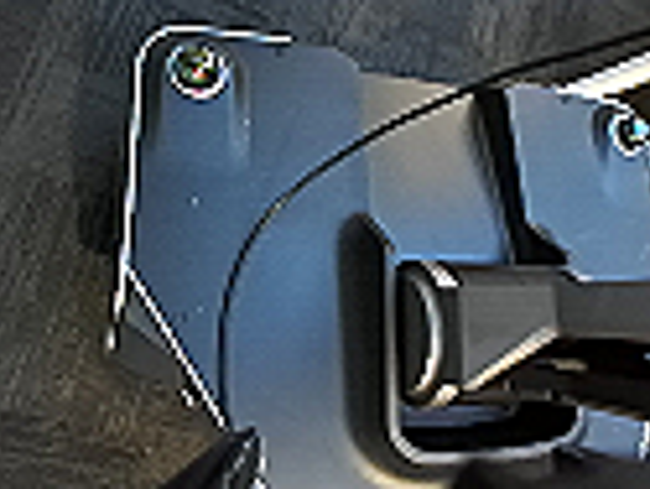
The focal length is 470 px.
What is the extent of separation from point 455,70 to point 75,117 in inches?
24.96

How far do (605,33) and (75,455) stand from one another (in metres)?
1.252

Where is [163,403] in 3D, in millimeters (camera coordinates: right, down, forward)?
(-221, 218, 629)

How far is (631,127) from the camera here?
583mm

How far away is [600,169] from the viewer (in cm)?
57.6

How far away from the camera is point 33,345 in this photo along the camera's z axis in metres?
0.573

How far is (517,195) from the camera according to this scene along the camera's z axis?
0.530 meters

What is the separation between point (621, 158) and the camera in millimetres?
584

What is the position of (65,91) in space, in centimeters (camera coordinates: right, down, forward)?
(-34.0, -20.1, 60.7)

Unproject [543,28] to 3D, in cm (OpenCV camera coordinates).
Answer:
(43.5, -43.0, 94.6)

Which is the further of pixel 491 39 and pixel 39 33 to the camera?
pixel 491 39

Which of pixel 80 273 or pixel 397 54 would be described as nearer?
pixel 80 273

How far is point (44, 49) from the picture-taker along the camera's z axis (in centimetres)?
60.1

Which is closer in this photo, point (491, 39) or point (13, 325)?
point (13, 325)

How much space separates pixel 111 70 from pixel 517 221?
0.555m

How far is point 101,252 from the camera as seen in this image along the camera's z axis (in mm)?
608

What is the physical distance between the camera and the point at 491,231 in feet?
1.746

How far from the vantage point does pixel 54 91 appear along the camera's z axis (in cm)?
60.3

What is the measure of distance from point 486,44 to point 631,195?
447 mm

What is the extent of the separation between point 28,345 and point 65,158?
243 millimetres

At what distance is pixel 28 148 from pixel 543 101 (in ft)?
2.085
